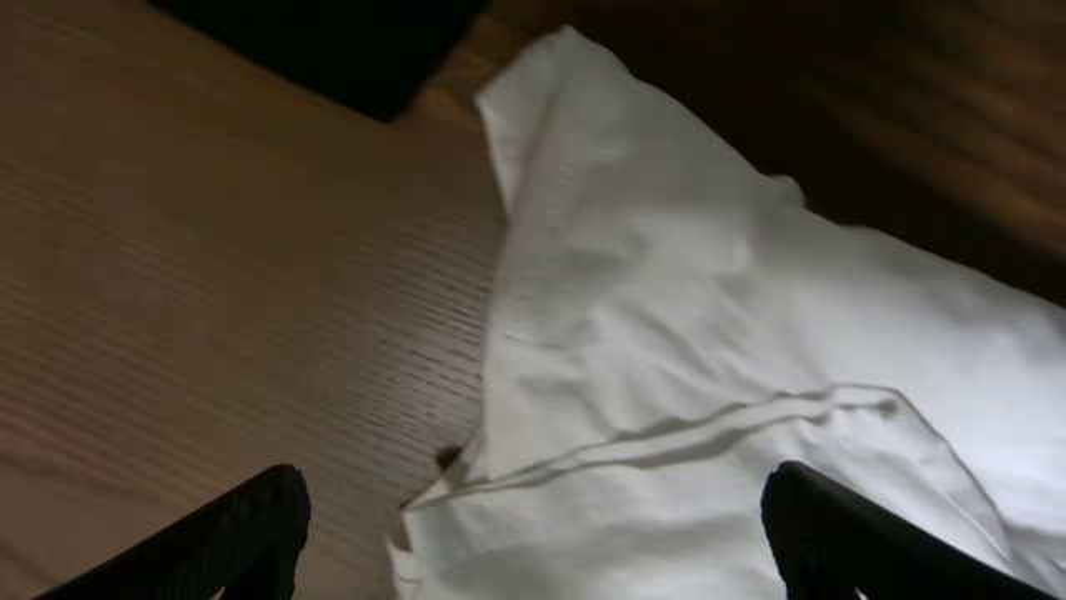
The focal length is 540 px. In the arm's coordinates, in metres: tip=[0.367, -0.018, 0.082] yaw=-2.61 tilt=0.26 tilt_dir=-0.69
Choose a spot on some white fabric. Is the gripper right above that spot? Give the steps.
White fabric: pixel (730, 335)
Going straight down, the gripper lands at: (555, 361)
Error right in the picture ~ 0.052 m
Error up in the picture ~ 0.009 m
Picture right, in the arm's axes = (cos(yaw), sin(yaw)) = (cos(-2.61), sin(-2.61)) = (-0.862, -0.507)
Picture up, in the arm's axes = (-sin(yaw), cos(yaw)) = (0.507, -0.862)
Move = error right * picture right + error up * picture up = 0.052 * (-0.862, -0.507) + 0.009 * (0.507, -0.862) = (-0.040, -0.034) m
Goal = tip + move = (0.367, -0.018) + (-0.040, -0.034) = (0.327, -0.052) m
Distance to move = sqrt((-0.040)**2 + (-0.034)**2) = 0.052 m
Lined up (within 0.02 m)? 0.052 >= 0.02, so no
